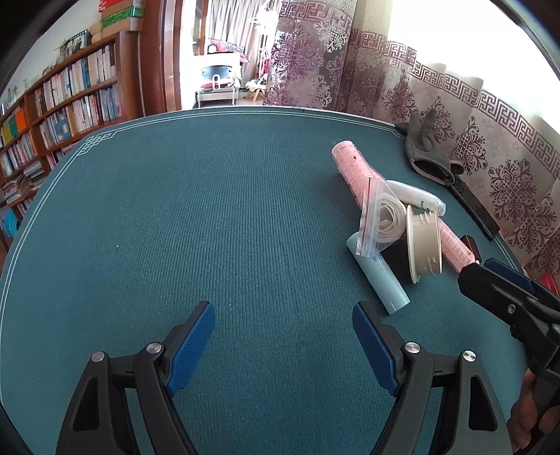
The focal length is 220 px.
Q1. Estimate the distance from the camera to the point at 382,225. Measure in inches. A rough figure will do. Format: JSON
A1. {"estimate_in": 6}

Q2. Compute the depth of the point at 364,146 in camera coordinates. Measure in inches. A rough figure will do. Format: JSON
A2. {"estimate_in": 12}

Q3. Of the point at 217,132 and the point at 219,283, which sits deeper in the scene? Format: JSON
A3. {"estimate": "point at 217,132"}

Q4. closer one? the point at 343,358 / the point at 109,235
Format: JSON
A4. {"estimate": "point at 343,358"}

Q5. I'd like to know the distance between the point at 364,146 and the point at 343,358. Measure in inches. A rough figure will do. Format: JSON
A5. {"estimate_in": 12}

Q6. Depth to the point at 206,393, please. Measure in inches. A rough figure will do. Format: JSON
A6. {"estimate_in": 4}

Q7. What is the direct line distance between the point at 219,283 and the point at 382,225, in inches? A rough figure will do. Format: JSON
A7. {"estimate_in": 5}

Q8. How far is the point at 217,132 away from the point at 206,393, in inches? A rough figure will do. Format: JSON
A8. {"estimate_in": 12}

